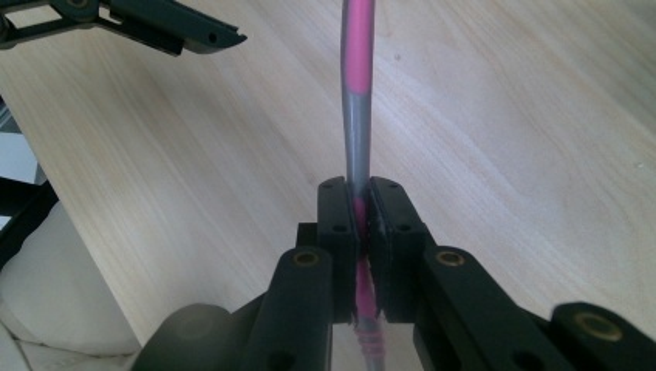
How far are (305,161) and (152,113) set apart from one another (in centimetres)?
11.5

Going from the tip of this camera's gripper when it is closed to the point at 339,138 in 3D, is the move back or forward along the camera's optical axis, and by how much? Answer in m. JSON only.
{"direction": "forward", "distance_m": 0.082}

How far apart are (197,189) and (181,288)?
0.205 ft

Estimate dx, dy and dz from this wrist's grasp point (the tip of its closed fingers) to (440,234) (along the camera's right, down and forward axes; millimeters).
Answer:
(51, 19, 65)

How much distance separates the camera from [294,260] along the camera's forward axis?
0.229ft

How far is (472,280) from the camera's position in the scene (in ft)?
0.207

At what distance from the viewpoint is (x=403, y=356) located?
6.96 inches

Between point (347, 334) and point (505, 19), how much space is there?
0.191 metres

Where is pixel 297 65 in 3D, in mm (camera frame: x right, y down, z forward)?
(-18, -73, 204)

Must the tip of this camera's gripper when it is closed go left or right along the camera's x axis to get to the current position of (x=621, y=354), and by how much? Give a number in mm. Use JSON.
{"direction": "right", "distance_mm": 34}

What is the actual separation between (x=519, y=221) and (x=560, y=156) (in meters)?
0.039

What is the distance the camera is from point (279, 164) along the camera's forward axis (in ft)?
0.660

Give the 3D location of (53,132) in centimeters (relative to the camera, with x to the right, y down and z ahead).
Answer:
(-20.2, -3.9, 24.6)

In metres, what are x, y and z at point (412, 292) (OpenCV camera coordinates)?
(0.020, 0.025, 0.078)

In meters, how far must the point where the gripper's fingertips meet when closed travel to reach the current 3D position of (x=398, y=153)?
0.083

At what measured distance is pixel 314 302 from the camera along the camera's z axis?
58 mm

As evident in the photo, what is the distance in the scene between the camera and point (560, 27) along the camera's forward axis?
0.568 feet

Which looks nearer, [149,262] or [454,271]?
[454,271]

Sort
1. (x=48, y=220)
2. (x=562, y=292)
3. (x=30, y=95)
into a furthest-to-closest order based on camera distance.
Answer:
(x=48, y=220) → (x=30, y=95) → (x=562, y=292)

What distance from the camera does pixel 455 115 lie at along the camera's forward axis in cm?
18.1

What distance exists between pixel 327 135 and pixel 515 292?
129 millimetres

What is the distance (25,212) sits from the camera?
1.427 ft

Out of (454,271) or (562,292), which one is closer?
(454,271)

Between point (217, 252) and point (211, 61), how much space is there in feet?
0.405

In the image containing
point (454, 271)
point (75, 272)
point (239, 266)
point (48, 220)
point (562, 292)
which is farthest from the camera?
point (48, 220)

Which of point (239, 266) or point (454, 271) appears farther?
point (239, 266)

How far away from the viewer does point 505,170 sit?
17.3 centimetres
